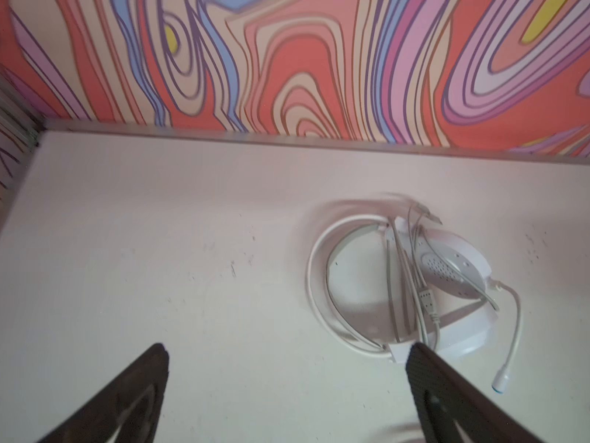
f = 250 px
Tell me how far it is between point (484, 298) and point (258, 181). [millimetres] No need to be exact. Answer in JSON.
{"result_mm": 330}

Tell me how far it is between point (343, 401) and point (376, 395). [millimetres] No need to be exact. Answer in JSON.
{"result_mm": 43}

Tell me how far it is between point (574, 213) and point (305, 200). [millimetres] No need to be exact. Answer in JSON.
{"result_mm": 506}

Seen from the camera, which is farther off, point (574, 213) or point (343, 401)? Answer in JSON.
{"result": "point (574, 213)"}

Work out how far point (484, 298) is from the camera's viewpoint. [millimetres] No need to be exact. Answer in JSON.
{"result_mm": 287}

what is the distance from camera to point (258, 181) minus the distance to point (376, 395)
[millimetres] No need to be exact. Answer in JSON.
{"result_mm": 90}

